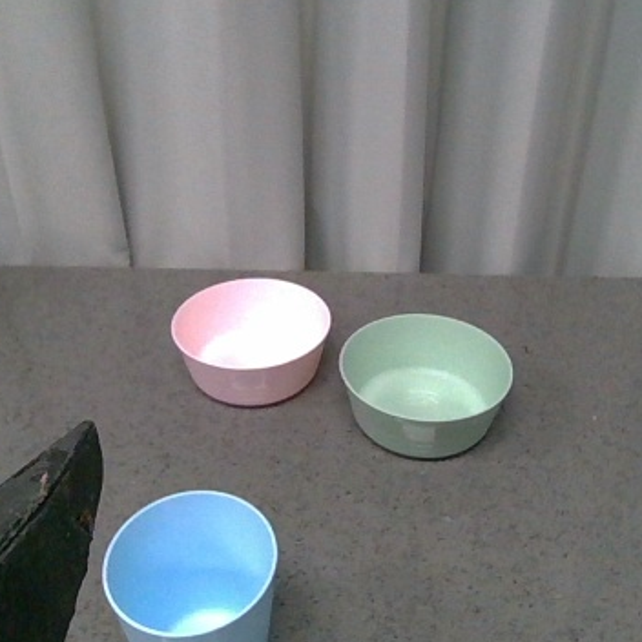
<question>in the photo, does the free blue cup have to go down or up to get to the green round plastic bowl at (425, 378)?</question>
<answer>Up.</answer>
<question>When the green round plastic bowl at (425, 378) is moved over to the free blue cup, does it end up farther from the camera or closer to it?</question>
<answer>Closer.</answer>
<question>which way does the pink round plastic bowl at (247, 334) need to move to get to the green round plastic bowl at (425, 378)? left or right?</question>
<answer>Right.</answer>
